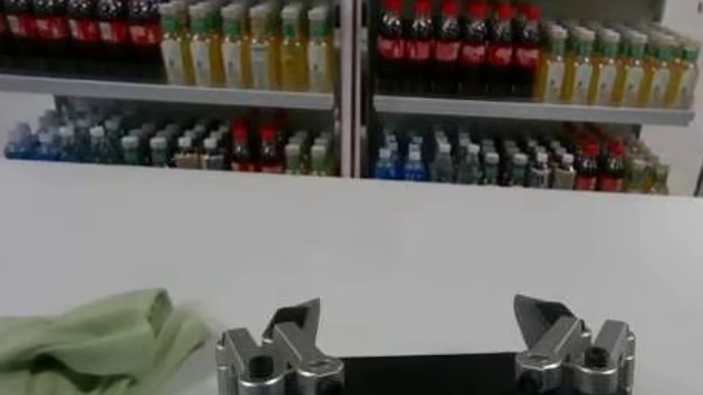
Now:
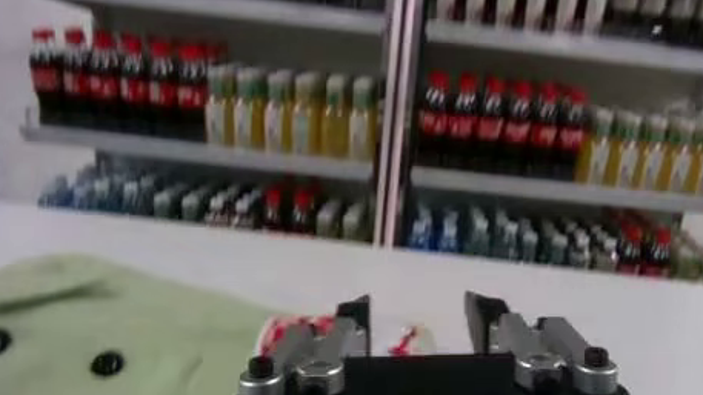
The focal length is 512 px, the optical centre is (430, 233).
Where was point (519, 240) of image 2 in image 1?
[481, 159]
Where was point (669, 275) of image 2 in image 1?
[624, 187]
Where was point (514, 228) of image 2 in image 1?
[476, 147]
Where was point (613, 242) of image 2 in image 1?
[570, 156]
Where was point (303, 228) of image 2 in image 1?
[273, 160]
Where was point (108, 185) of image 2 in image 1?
[73, 130]
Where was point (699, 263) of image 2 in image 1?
[652, 172]
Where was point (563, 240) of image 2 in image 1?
[524, 157]
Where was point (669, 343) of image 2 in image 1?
[574, 241]
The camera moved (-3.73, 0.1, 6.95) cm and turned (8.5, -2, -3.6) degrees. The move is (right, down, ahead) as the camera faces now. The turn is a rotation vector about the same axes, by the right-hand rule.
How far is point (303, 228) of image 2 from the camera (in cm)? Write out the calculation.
Match in image 1: (273, 160)
Lens distortion: small
With the camera's turn undone = (273, 160) rotated by (-8.5, 2, 3.6) degrees = (296, 228)
Shift in x = 296 − 303 = -7 px, too small to triangulate
Depth by eye ≈ 134.7 cm
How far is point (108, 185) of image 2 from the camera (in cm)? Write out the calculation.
Match in image 1: (73, 130)
Lens distortion: small
With the camera's turn undone = (73, 130) rotated by (-8.5, 2, 3.6) degrees = (111, 188)
Shift in x = 111 − 108 = 3 px, too small to triangulate
Depth by eye ≈ 133.4 cm
